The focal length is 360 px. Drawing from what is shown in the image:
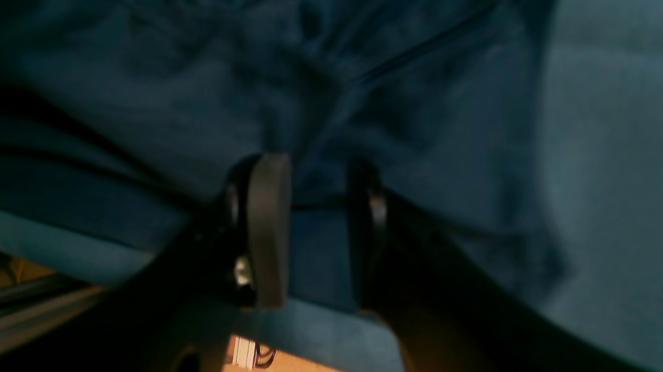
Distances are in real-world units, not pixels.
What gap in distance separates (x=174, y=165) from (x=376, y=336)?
12.9cm

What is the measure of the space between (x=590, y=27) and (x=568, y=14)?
11 mm

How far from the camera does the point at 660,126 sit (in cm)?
15.3

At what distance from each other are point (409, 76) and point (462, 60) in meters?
0.03

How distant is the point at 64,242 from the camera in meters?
0.20

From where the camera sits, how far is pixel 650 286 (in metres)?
0.15

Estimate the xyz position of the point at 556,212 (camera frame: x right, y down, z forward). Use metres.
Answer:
(0.098, 0.012, 0.160)

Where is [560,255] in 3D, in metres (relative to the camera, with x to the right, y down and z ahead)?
(0.100, 0.031, 0.160)

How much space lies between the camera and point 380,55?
155 mm

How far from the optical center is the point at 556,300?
16.0 cm

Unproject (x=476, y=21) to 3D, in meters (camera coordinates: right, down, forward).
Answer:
(0.063, -0.072, 0.162)

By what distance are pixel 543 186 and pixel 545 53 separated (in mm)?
57

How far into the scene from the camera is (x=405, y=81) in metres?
0.15

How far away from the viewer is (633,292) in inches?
6.12

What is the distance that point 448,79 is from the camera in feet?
0.51

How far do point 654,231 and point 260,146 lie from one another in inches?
6.82

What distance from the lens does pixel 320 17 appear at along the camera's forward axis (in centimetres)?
16.0

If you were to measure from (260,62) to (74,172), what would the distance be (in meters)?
0.12
